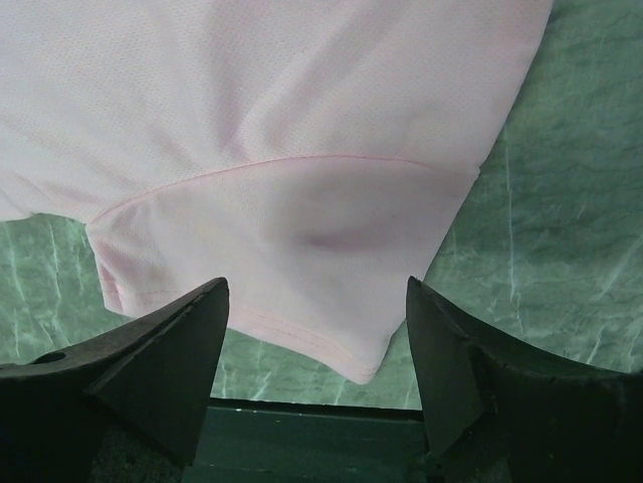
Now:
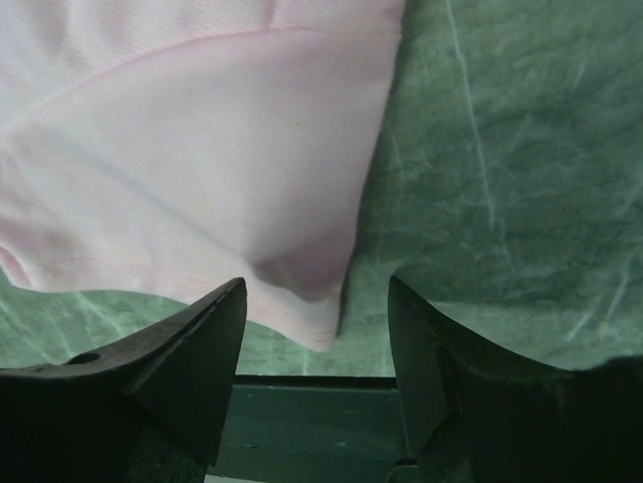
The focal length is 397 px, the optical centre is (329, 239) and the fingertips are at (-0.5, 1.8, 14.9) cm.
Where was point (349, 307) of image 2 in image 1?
[390, 349]
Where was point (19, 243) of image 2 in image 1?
[129, 274]
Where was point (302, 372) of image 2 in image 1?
[333, 402]
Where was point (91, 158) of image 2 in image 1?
[218, 218]
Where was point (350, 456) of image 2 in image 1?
[358, 481]
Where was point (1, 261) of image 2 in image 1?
[104, 287]
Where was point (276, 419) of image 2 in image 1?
[296, 444]
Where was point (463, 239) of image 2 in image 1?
[489, 306]
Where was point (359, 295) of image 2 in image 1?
[400, 340]
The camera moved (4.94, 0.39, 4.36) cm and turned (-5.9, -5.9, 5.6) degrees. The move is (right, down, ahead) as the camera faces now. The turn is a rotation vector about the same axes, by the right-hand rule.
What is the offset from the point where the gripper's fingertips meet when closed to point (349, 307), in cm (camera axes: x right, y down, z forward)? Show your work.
In image 1: (390, 349)
Lens distortion: small
Without the rotation = (390, 349) rotated by (5.9, 5.9, -5.6) degrees = (439, 300)
Shift in x = 439 − 349 = 90 px
Pixels from centre = 439 − 329 = 110 px
Depth = (focal length × move right − pixels from centre × move ahead) ÷ shift = (397 × 4.94 − 110 × 4.36) ÷ 90 = (1961.18 − 479.6) ÷ 90 = 1481.58 ÷ 90 = 16.5 cm
Right of the camera = (x − centre x) × depth ÷ focal length = (349 − 329) × 16.5 ÷ 397 = 0.8 cm
Down from the camera = (y − centre y) × depth ÷ focal length = (307 − 239) × 16.5 ÷ 397 = 2.8 cm
Offset = (right, down, depth) − fingertips = (0.8, 2.8, 16.5) − (-0.5, 1.8, 14.9) = (1.3, 1.0, 1.6) cm
Is that point where the fingertips would close? maybe
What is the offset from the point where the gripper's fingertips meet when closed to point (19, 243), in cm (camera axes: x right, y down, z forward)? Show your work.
In image 1: (129, 274)
Lens distortion: small
Without the rotation = (129, 274) rotated by (5.9, 5.9, -5.6) degrees = (181, 249)
Shift in x = 181 − 19 = 162 px
Pixels from centre = 181 − 329 = -148 px
Depth = (focal length × move right − pixels from centre × move ahead) ÷ shift = (397 × 4.94 − (-148) × 4.36) ÷ 162 = (1961.18 − (-645.28)) ÷ 162 = 2606.46 ÷ 162 = 16.1 cm
Right of the camera ≈ -12.8 cm
Down from the camera ≈ 0.1 cm
Offset = (right, down, depth) − fingertips = (-12.8, 0.1, 16.1) − (-0.5, 1.8, 14.9) = (-12.3, -1.7, 1.2) cm
Is that point where the fingertips would close? no
